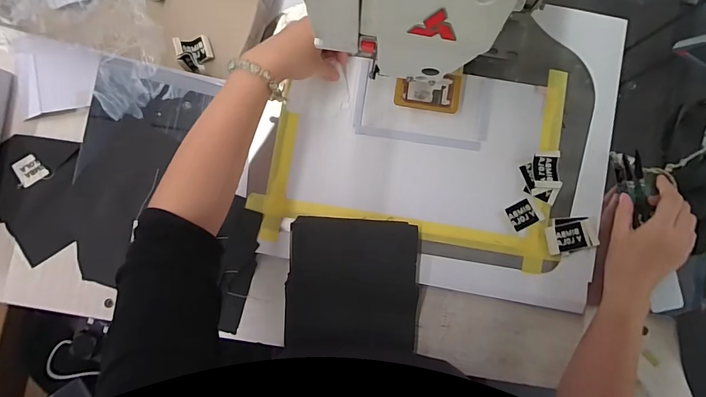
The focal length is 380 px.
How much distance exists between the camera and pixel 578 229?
47.5 cm

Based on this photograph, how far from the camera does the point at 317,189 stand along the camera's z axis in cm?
48.0

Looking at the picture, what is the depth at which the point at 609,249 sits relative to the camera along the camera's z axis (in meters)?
0.463

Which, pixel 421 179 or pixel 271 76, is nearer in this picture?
pixel 271 76

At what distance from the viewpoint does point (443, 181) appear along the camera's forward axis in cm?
49.2

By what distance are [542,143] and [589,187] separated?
8.2 cm

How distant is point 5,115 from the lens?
1.632ft

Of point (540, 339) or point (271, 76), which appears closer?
point (271, 76)

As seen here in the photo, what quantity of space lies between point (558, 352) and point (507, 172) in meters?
0.240

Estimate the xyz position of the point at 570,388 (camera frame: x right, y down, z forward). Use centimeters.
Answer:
(26.4, 23.0, 45.4)

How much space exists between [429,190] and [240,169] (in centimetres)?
24.2

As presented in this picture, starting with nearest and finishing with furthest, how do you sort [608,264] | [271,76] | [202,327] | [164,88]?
1. [202,327]
2. [271,76]
3. [608,264]
4. [164,88]

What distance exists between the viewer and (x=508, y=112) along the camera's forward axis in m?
0.493

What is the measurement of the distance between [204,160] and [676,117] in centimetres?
57.9

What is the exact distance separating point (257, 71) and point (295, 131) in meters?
0.122

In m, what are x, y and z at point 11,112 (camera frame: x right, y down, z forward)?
(-0.458, -0.116, 0.503)

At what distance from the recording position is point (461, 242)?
0.482 metres

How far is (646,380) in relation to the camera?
1.636 feet

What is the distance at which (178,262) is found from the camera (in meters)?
0.324

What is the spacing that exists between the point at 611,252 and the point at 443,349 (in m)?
0.238

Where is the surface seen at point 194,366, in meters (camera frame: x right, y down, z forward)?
(-0.135, 0.143, 0.320)

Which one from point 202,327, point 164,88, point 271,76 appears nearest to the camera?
point 202,327
